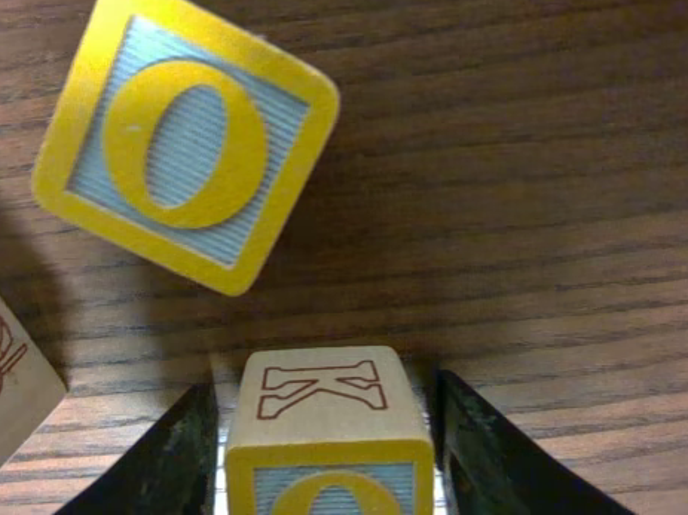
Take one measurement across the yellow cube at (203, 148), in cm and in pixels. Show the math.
Actual size ≈ 3.0 cm
Edges: (67, 81), (297, 195)
Size in the image = √((297 - 67)² + (195 - 81)²) = 257 px
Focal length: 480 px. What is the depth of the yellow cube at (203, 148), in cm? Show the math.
Depth = focal length × actual size / size in the image = 480 × 3.0 / 257 = 5.6 cm
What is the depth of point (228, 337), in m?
0.10
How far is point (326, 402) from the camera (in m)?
0.08
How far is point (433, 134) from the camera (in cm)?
8.7
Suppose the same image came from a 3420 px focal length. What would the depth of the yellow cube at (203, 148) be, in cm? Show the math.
Depth = focal length × actual size / size in the image = 3420 × 3.0 / 257 = 39.9 cm
